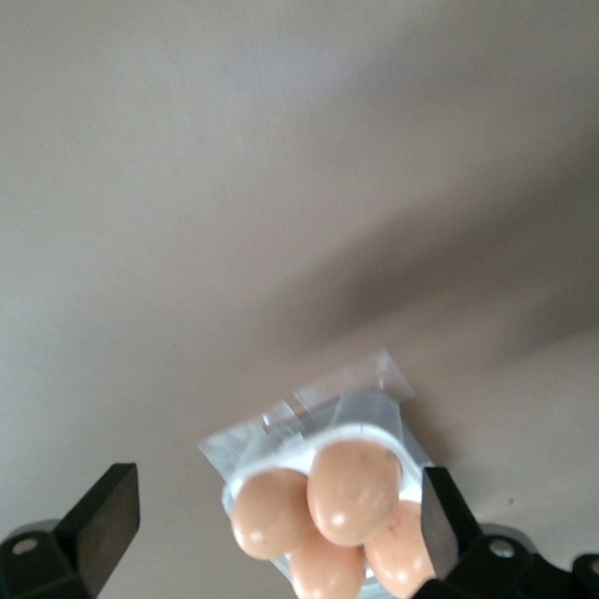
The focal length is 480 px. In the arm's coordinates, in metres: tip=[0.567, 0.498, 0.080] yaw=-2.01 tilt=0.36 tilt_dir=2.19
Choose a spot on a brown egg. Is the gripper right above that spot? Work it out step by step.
Brown egg: at (356, 474)
Spot straight below the gripper: (324, 346)
Offset right in the image ≈ 0.021 m
Offset up in the image ≈ -0.033 m
Image right, in the arm's axes = (cos(yaw), sin(yaw)) = (cos(-2.01), sin(-2.01)) = (-0.425, -0.905)
Image up, in the arm's axes = (-sin(yaw), cos(yaw)) = (0.905, -0.425)
Move = offset right × image right + offset up × image up = 0.021 × (-0.425, -0.905) + (-0.033) × (0.905, -0.425) = (-0.039, -0.005) m
Target = tip + move = (0.567, 0.498) + (-0.039, -0.005) = (0.528, 0.493) m
Length of the move = √((-0.039)² + (-0.005)²) = 0.039 m
Lined up (within 0.02 m)? 0.039 ≥ 0.02, so no
